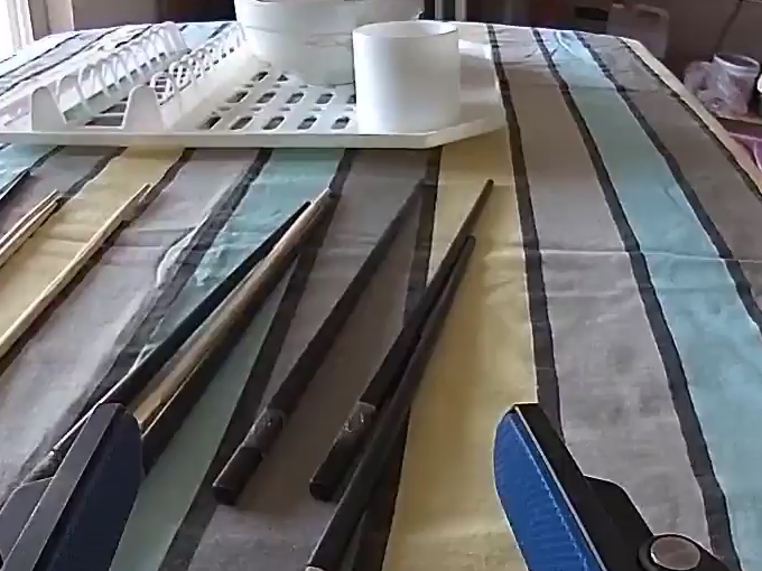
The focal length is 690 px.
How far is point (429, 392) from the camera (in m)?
0.230
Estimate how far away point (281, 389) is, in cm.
23.2
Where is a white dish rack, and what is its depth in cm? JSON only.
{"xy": [251, 101], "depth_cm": 50.5}
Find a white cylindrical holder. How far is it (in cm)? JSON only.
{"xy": [407, 61], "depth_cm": 39.4}
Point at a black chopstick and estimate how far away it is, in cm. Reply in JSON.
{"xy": [382, 445], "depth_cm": 20.6}
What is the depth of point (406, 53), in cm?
39.1
